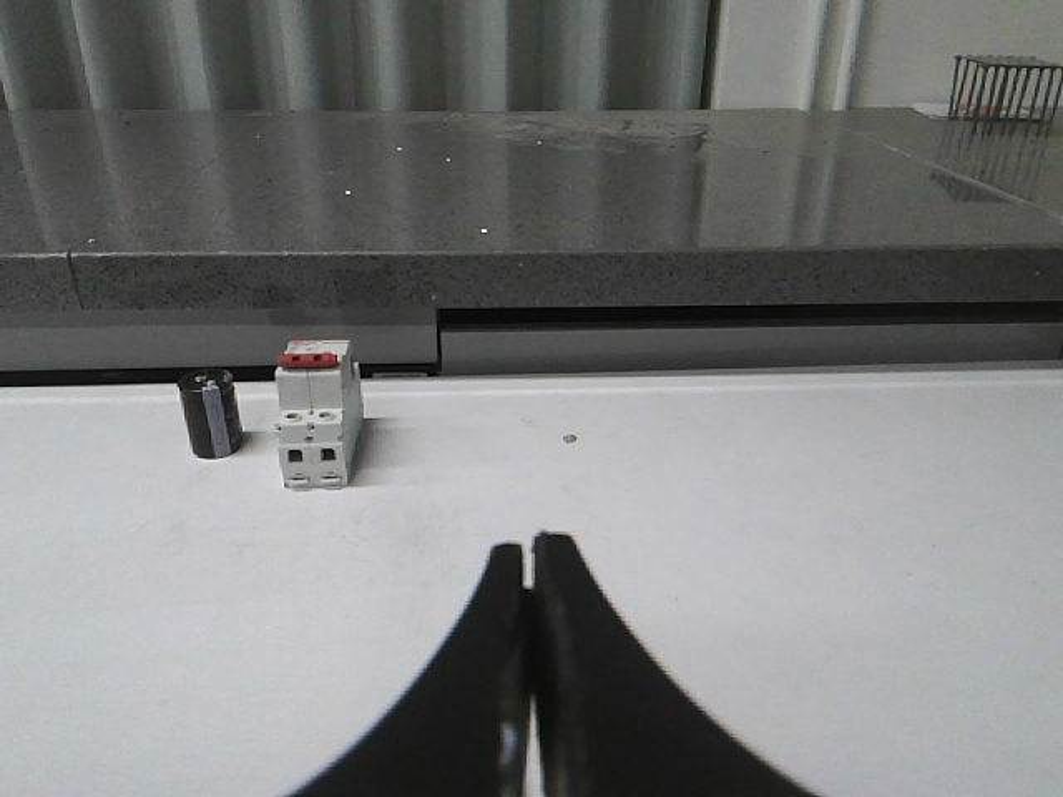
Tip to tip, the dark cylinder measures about five centimetres.
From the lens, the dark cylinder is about forty-seven centimetres away.
